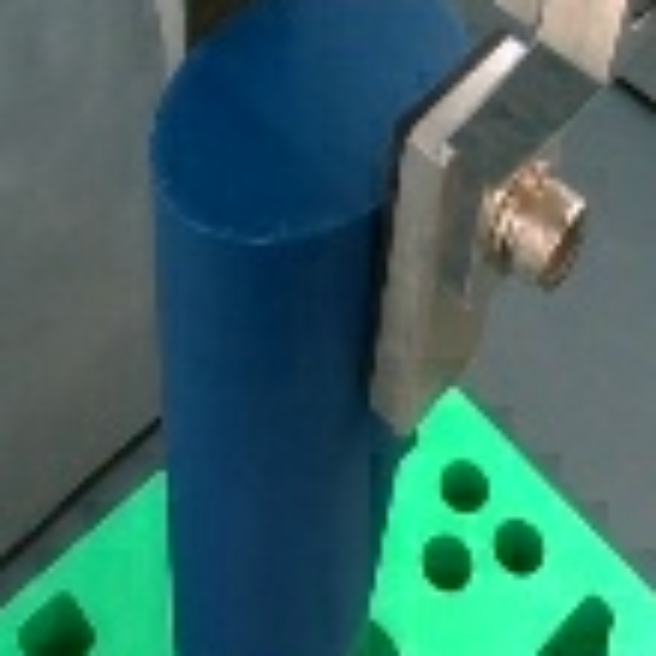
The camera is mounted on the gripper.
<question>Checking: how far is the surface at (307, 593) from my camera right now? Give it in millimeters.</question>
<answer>Somewhere near 158 mm.</answer>
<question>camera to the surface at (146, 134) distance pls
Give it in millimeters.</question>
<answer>Roughly 476 mm.</answer>
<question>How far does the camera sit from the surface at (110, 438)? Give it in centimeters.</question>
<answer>Around 46.8 cm.</answer>
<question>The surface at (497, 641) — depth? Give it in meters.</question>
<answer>About 0.372 m.</answer>
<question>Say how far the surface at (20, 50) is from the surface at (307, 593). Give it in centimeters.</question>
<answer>33.5 cm</answer>
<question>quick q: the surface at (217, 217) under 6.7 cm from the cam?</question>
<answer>nope</answer>
